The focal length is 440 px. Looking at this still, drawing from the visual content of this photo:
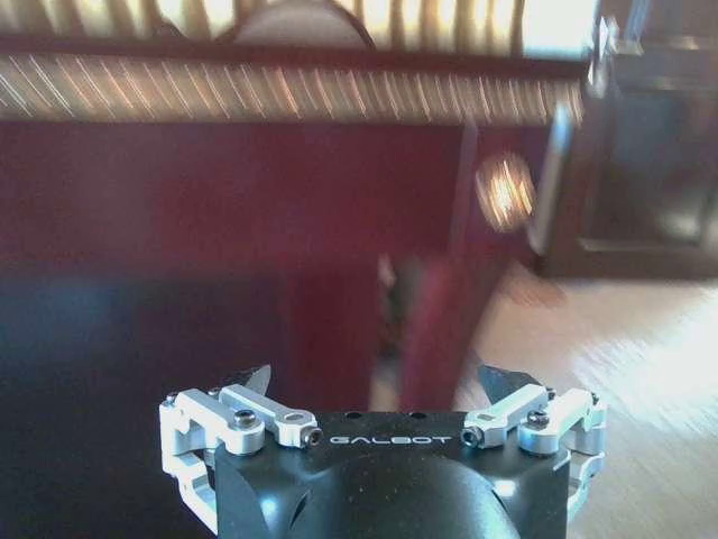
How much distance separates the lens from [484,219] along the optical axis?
32.7cm
